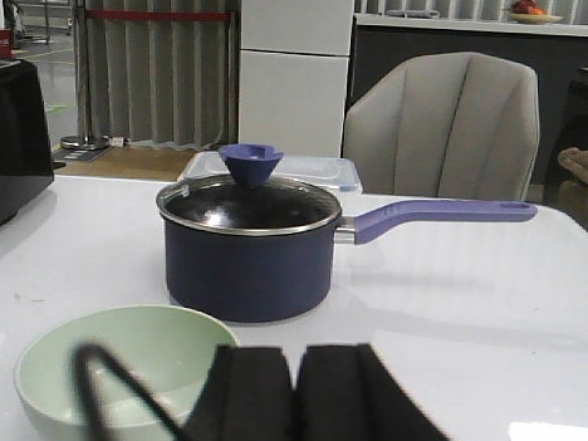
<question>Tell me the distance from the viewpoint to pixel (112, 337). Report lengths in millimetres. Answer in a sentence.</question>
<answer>The depth of pixel (112, 337) is 446 millimetres.</answer>
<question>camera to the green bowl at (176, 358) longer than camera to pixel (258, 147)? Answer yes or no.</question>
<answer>No</answer>
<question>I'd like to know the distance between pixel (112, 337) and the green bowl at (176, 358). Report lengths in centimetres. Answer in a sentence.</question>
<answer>The 3D distance between pixel (112, 337) and the green bowl at (176, 358) comes to 5 centimetres.</answer>
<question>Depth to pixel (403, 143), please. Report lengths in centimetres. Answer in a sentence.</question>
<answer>The distance between the lens and pixel (403, 143) is 157 centimetres.</answer>
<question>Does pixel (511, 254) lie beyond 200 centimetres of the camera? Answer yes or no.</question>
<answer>No</answer>
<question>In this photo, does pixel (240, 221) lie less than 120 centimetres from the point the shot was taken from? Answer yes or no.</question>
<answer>Yes</answer>
